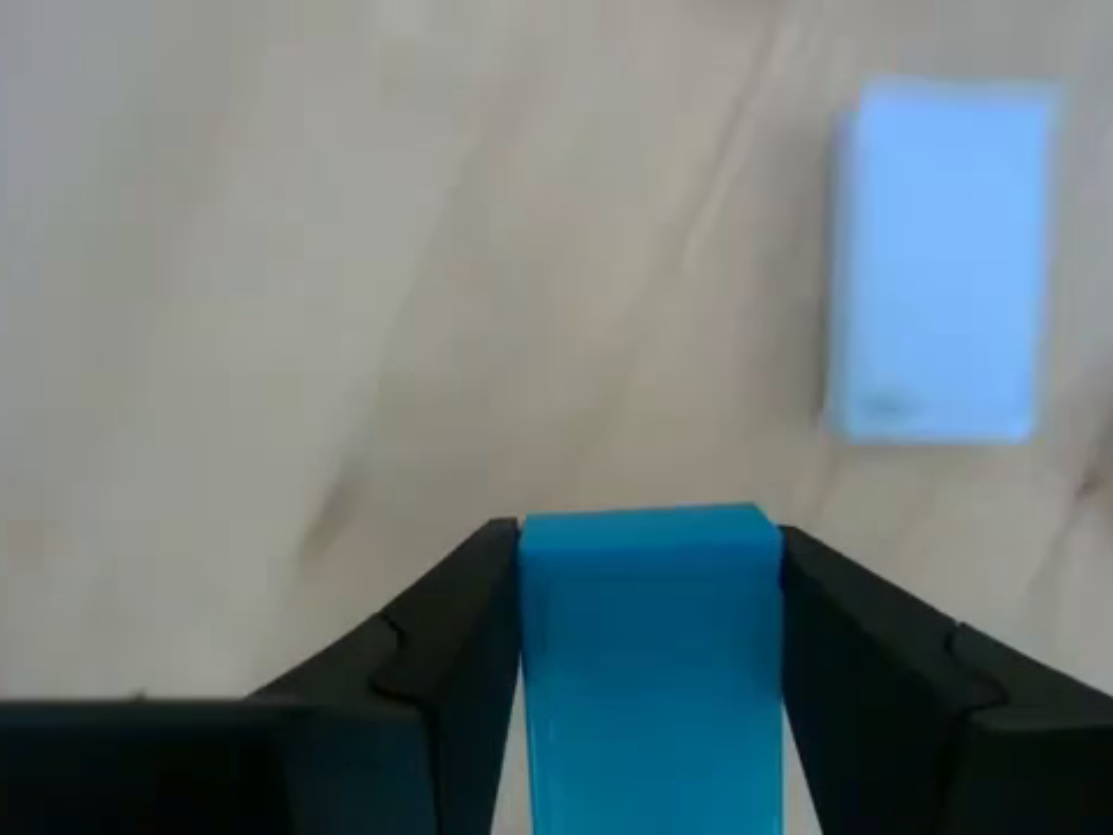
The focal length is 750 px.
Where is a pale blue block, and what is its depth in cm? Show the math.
Location: (942, 142)
Opposite edges: (833, 258), (1046, 268)
Span in the image = sqrt((1046 - 833)^2 + (268 - 258)^2) = 213 px
True span ≈ 3.7 cm
Depth = focal length * true span / span in the image = 750 * 3.7 / 213 = 13.0 cm
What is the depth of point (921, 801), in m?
0.063
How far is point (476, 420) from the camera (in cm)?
15.1
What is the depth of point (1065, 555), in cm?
15.2
